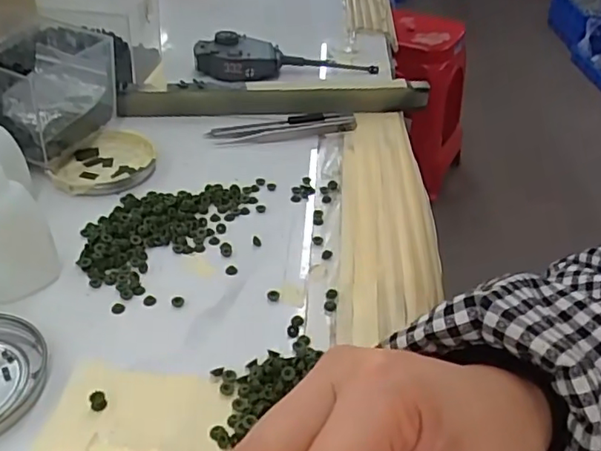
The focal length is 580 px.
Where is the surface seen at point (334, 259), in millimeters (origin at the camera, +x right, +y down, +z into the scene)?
(22, 22, 372)

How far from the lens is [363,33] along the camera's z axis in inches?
28.03

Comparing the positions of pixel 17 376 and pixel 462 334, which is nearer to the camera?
pixel 462 334

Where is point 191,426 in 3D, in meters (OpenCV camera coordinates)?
(-0.052, 0.095, 0.274)

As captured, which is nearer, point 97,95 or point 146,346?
point 146,346

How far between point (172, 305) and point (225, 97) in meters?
0.243

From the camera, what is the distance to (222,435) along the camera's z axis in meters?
0.268

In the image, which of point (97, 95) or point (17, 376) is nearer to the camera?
point (17, 376)

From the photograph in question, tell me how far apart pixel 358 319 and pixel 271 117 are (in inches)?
9.99

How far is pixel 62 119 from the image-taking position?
42.7 cm

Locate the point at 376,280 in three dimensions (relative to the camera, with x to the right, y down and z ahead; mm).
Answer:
(46, 33, 352)

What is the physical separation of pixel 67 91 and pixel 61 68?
2.0 cm

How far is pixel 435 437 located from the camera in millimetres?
172

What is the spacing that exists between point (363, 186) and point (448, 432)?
0.278 m

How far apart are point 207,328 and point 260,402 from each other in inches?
2.47

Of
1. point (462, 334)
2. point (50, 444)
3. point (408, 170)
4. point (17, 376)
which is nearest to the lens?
point (462, 334)

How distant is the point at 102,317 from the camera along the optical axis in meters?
0.325

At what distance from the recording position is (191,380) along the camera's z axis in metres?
0.295

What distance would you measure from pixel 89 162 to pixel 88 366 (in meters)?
0.207

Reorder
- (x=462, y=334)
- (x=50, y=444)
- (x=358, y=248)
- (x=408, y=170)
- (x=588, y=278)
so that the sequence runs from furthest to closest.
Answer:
(x=408, y=170)
(x=358, y=248)
(x=588, y=278)
(x=50, y=444)
(x=462, y=334)

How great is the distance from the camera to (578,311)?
0.258 metres

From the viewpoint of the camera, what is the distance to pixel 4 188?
1.011 ft

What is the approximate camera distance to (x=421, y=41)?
164.6 cm
